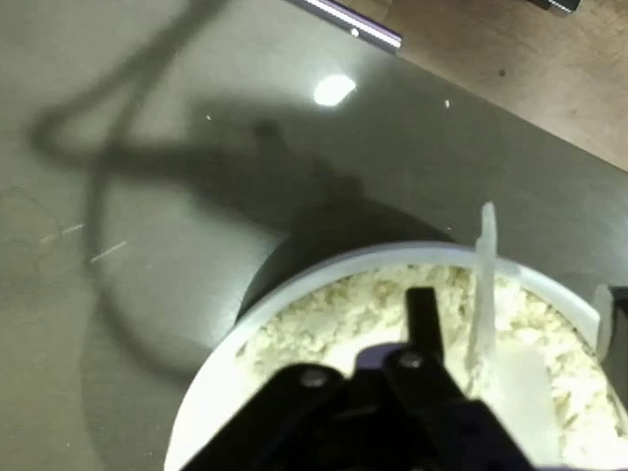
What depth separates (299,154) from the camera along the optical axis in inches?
10.10

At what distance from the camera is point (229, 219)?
261mm

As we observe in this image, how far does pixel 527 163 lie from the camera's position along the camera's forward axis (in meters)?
0.253

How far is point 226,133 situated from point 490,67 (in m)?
0.963

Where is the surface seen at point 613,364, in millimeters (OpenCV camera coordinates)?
(75, 32, 153)

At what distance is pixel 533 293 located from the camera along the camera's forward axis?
19.9 cm

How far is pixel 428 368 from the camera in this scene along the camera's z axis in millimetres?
121

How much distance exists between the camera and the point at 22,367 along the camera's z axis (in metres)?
0.273

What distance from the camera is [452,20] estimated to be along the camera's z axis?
1.111 metres

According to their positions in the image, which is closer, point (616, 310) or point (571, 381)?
point (616, 310)

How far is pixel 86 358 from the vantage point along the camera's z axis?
0.891 ft

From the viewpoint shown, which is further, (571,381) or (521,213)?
(521,213)

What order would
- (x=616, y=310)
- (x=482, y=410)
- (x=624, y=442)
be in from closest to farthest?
(x=482, y=410) → (x=616, y=310) → (x=624, y=442)

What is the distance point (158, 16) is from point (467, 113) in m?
0.121

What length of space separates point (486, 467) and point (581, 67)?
1168mm

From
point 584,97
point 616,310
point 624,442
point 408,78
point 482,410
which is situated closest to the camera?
point 482,410

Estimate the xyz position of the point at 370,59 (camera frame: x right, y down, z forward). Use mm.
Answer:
(22, -68, 250)

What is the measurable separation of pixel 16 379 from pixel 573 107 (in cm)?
106.6

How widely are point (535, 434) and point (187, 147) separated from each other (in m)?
0.165

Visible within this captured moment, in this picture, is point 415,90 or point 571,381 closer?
point 571,381

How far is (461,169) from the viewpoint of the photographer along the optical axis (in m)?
0.255

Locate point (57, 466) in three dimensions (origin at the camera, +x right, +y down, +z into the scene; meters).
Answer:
(-0.104, 0.095, 0.279)
